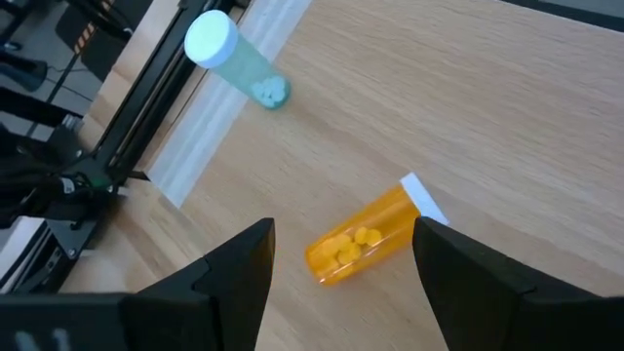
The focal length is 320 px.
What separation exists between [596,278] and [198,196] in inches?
8.06

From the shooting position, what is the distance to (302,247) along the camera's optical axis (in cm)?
16.9

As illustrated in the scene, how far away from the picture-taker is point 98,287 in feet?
1.440

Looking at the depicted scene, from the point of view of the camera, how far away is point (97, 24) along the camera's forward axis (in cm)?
96.4

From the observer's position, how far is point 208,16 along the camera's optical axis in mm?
145

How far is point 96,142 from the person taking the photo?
1.661 feet

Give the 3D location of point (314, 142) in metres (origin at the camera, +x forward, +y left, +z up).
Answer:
(0.179, 0.002, 0.020)

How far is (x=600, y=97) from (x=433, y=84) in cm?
6.7

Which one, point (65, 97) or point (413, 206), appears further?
point (65, 97)

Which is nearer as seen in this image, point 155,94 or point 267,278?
point 267,278

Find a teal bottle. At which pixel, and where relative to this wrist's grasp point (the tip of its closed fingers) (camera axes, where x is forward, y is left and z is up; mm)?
[237,59], offset (43, 49, 76)

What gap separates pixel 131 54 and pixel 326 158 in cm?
50.9

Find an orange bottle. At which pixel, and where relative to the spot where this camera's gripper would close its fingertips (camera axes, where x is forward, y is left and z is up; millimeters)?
(370, 235), offset (34, -14, -8)

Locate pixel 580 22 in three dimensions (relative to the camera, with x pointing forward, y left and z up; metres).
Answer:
(0.138, -0.116, 0.068)

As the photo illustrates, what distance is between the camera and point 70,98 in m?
2.142

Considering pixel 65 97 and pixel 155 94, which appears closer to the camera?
pixel 155 94

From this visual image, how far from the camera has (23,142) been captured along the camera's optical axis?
1.401 ft

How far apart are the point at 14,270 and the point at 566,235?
0.701 metres

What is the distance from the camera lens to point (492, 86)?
0.147 m
